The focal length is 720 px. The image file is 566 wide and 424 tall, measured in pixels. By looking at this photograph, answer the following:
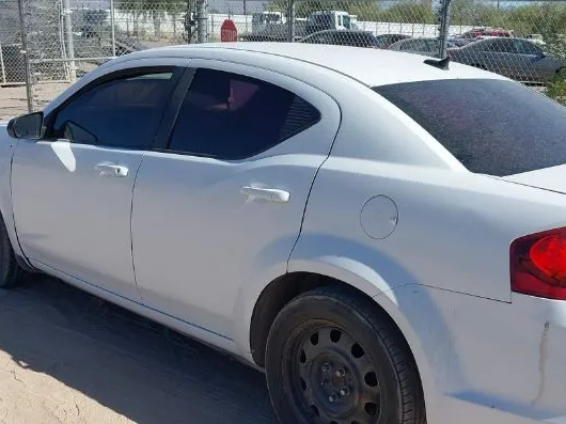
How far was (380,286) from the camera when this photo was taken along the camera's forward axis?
2.62m

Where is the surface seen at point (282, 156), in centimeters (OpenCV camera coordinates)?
(0, -24, 312)

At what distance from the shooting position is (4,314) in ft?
15.2

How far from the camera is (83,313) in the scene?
4.63 meters

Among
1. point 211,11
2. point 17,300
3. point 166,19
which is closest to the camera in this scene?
point 17,300

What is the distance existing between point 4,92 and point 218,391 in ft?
55.0

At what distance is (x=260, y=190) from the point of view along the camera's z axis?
308cm

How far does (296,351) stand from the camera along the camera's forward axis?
3073 millimetres

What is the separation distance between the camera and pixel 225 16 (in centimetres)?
1418

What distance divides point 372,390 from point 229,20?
33.0 ft

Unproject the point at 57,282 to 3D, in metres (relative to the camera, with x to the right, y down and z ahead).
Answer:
(-1.57, 0.49, 5.19)

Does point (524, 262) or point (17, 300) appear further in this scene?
point (17, 300)

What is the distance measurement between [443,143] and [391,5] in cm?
847

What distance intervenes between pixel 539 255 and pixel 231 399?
6.10 ft

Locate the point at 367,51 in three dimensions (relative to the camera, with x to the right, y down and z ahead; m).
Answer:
(0.45, -0.85, 3.80)

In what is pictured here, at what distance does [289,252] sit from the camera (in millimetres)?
2943

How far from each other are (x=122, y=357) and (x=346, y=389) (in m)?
1.61

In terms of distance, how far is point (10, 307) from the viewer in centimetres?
474

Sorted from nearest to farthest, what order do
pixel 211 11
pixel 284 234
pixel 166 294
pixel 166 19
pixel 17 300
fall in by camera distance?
pixel 284 234 < pixel 166 294 < pixel 17 300 < pixel 211 11 < pixel 166 19

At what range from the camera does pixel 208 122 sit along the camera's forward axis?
11.6ft

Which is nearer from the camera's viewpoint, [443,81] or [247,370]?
[443,81]

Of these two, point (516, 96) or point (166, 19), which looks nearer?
point (516, 96)

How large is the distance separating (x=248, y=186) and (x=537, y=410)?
4.91 ft
